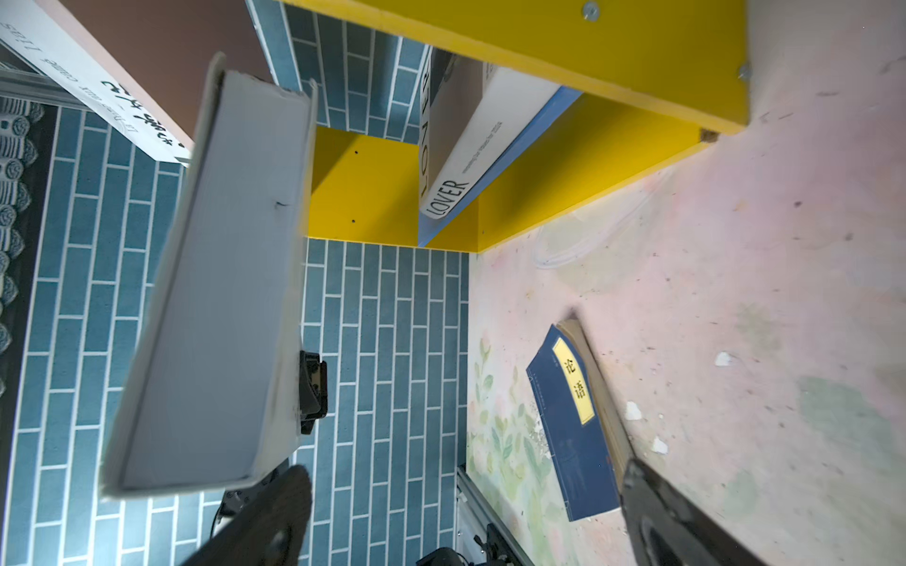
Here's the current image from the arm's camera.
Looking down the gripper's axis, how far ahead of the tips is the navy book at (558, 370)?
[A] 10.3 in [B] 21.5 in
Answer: A
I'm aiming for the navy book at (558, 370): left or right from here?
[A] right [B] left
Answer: A
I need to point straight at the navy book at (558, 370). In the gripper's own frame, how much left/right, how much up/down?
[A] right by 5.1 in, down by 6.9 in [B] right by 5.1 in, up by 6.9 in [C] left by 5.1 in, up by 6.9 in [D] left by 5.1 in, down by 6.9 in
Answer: A
